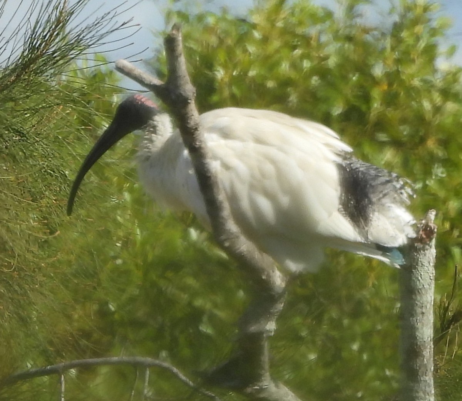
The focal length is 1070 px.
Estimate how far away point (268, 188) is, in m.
1.528
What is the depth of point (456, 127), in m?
1.557
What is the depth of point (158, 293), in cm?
162.0
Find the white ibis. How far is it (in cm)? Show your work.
Location: (270, 183)
Edges: (106, 130), (414, 230)
Size in the image = √((414 − 106)² + (230 − 130)²) = 324 px
True size ≈ 46.0 cm
Depth = focal length × true size ÷ size in the image = 1070 × 46.0 ÷ 324 = 151.9 cm
